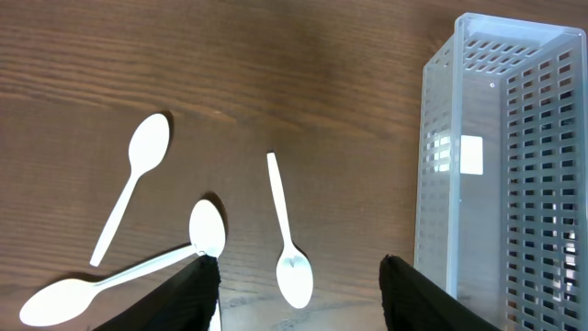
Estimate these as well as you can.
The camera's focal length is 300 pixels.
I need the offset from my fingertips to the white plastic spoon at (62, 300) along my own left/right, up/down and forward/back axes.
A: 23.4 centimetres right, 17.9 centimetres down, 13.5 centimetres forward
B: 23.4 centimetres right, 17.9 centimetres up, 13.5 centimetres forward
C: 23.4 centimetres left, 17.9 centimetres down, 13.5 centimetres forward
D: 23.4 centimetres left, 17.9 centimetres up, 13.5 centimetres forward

C: 23.4 centimetres left, 17.9 centimetres down, 13.5 centimetres forward

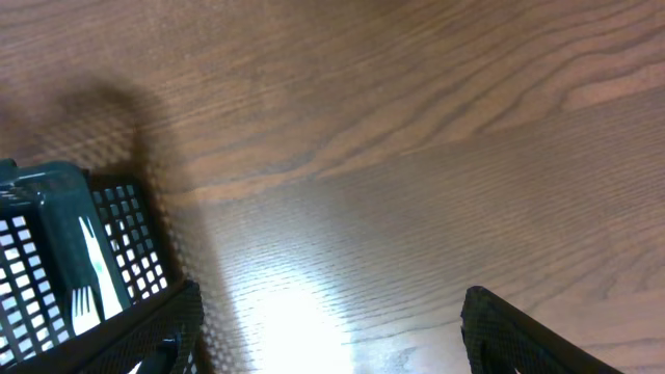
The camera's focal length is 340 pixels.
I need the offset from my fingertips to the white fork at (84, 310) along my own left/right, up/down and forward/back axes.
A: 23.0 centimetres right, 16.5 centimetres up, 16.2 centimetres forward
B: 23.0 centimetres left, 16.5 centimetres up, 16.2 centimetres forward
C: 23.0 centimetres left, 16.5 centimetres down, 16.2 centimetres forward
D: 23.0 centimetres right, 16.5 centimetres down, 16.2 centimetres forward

C: 23.0 centimetres left, 16.5 centimetres down, 16.2 centimetres forward

